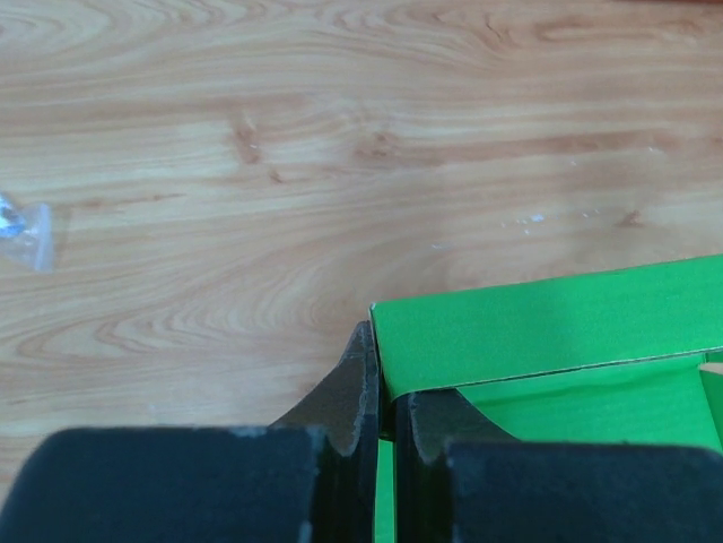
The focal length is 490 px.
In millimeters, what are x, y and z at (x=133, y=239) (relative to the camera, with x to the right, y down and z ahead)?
(-142, -20, 315)

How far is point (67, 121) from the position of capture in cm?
32.3

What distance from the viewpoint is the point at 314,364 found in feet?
1.028

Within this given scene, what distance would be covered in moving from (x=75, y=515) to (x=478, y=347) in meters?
0.077

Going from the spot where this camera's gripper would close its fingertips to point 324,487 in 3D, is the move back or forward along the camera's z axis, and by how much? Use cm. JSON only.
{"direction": "back", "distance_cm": 11.3}

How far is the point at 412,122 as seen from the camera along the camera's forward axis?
1.140ft

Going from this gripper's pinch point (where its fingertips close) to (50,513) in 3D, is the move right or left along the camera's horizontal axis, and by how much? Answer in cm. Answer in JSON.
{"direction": "left", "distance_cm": 2.8}

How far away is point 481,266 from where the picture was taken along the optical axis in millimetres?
335

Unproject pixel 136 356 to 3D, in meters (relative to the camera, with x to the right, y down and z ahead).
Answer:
(-0.136, 0.052, 0.304)

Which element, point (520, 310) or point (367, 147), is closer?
point (520, 310)

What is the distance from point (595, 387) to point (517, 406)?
30mm

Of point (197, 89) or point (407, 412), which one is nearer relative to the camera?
point (407, 412)

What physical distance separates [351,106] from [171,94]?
0.121 meters

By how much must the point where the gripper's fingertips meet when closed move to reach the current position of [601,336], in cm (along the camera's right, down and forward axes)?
(3.9, -0.6, -5.5)

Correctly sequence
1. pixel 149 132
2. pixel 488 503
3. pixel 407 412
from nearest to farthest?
pixel 488 503 < pixel 407 412 < pixel 149 132

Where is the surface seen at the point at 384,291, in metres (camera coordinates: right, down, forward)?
(0.016, 0.013, 0.326)

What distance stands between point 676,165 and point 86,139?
16.68 inches

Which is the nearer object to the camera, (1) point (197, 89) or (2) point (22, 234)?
(2) point (22, 234)

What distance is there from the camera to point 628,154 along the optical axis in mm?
361

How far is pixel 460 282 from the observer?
332 mm

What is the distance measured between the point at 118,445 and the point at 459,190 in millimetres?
328

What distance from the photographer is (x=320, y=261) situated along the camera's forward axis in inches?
12.78

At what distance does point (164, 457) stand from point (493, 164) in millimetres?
346

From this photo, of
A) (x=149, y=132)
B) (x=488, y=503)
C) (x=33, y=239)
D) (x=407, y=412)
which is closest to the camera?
(x=488, y=503)

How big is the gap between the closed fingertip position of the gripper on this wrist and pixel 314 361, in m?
0.173

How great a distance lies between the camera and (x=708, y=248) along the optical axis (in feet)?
1.167

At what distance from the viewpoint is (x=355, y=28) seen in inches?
13.97
